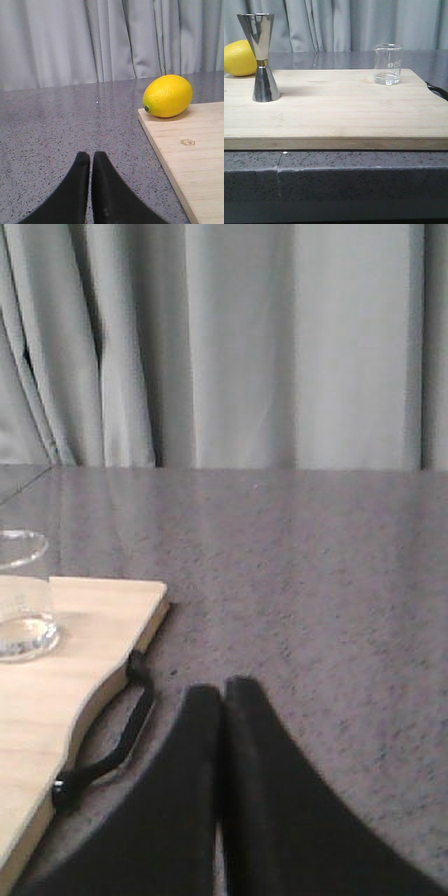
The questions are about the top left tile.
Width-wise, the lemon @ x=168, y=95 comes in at 0.076 m.
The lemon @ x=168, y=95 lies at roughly 0.350 m from the camera.
